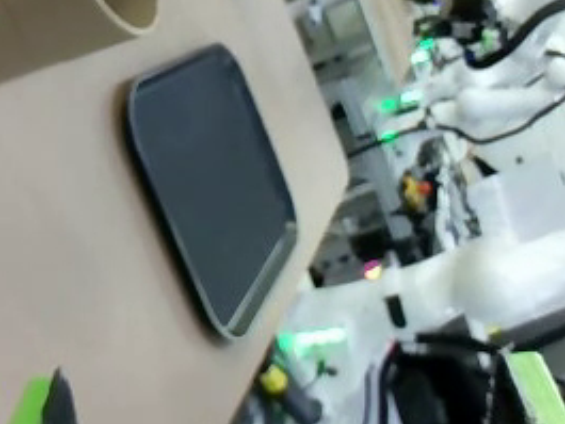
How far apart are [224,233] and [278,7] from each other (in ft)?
1.99

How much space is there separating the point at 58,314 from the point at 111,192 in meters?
0.14

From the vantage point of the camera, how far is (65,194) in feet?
1.79

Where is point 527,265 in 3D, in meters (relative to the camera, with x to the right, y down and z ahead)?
(0.359, 0.084, 1.108)

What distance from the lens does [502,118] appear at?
2555mm

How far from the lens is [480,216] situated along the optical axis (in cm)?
279.7

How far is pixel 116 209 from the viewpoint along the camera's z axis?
610mm

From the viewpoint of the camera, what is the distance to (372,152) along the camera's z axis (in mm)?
2557

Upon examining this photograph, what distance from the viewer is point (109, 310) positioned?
55.9 centimetres

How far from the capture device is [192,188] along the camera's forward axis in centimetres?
74.2

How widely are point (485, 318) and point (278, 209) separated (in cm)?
39.7

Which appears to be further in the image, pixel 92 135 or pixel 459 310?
pixel 459 310

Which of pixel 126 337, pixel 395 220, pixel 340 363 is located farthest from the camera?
pixel 395 220

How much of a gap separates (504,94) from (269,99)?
1.67 meters

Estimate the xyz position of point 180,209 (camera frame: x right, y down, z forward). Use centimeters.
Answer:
(-9.2, -0.1, 70.2)

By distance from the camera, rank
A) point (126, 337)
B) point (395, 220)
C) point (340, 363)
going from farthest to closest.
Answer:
point (395, 220), point (340, 363), point (126, 337)

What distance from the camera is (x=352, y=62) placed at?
2994mm

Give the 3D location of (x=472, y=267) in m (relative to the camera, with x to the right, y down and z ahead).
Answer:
(0.285, 0.087, 1.152)

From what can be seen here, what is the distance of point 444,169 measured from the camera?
3084mm

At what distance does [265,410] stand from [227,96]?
0.47 metres

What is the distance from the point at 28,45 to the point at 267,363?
0.79 meters
